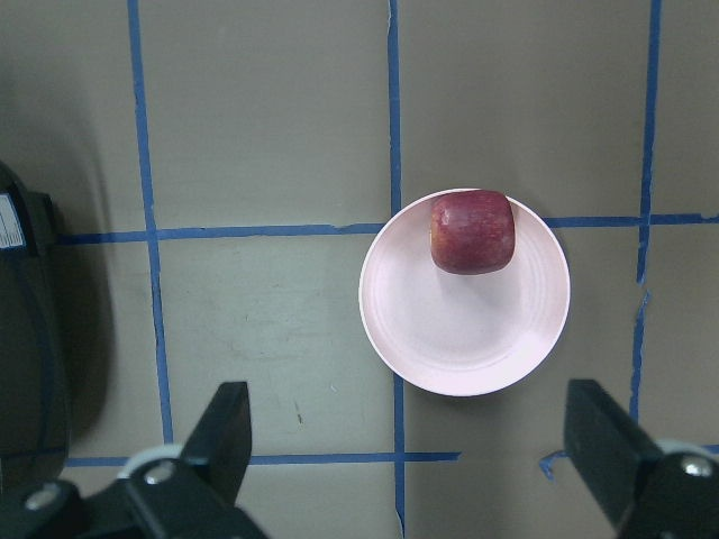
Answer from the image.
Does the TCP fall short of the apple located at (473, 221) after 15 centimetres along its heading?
Yes

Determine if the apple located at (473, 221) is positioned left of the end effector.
No

